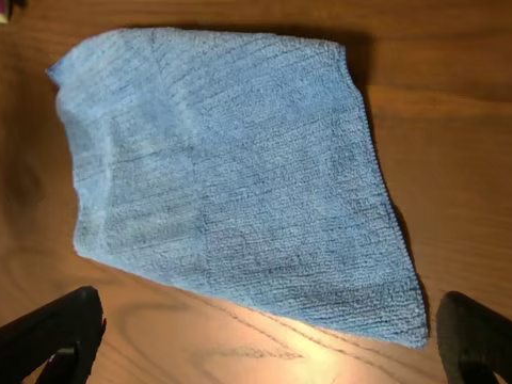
<question>How far is the blue cloth located at (235, 204) from the end effector fingertips?</question>
<answer>It measures 18.1 cm.</answer>
